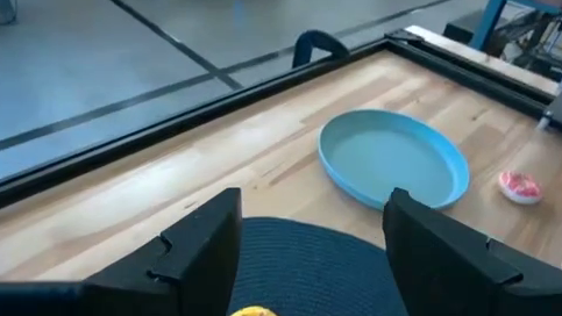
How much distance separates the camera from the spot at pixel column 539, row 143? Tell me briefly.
Roughly 56.4 cm from the viewpoint.

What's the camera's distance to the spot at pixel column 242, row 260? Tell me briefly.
Roughly 35.8 cm.

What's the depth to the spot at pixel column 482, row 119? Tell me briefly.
Roughly 60.1 cm.

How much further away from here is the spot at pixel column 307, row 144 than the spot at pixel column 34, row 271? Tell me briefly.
17.0 cm behind.

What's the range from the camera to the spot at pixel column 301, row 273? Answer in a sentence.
It's roughly 35.3 cm from the lens.

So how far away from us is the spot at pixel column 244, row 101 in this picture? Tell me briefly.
Roughly 55.2 cm from the viewpoint.

